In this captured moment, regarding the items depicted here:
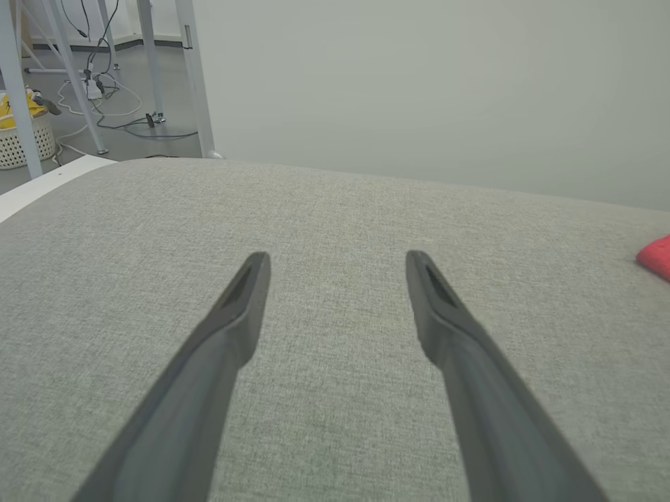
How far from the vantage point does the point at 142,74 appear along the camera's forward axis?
1.908m

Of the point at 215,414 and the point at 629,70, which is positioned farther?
the point at 629,70

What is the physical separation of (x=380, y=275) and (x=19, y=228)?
297 mm

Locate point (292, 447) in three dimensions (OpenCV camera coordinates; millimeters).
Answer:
(-18, 84, 146)

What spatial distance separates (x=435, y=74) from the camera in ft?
1.617

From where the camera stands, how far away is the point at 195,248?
0.240 meters

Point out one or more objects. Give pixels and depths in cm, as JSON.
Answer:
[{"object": "white laundry basket", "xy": [5, 135], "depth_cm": 98.1}]

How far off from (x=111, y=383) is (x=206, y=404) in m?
0.135

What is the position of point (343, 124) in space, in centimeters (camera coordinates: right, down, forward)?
(1.5, -21.4, 56.5)

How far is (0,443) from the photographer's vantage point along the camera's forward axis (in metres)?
0.139

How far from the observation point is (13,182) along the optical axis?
979 millimetres

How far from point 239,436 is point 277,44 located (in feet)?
1.749

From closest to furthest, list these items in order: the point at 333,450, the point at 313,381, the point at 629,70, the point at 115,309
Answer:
1. the point at 333,450
2. the point at 313,381
3. the point at 115,309
4. the point at 629,70

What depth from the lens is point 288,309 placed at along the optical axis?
0.658ft

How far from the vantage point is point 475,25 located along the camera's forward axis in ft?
1.459

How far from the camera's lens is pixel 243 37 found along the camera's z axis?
19.79 inches

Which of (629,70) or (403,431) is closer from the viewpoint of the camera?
(403,431)

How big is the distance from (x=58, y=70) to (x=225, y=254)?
250.1cm
